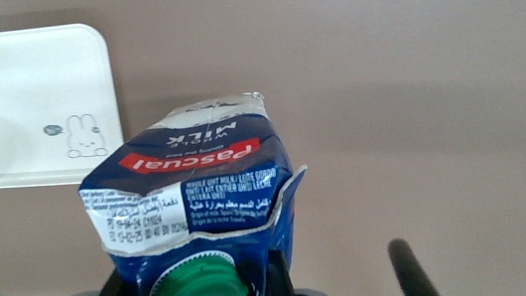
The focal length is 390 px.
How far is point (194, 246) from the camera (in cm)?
12.3
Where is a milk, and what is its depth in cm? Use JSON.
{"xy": [196, 176], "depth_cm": 12.3}
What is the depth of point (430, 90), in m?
0.487
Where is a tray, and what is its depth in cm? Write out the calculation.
Pixel: (27, 101)
Endpoints: (6, 33), (23, 186)
Span in the image = sqrt((23 - 6)^2 + (186 - 33)^2) = 154 px
Real span ≈ 22.1 cm
Depth = focal length * real span / span in the image = 390 * 22.1 / 154 = 56.0 cm
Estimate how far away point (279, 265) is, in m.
0.140
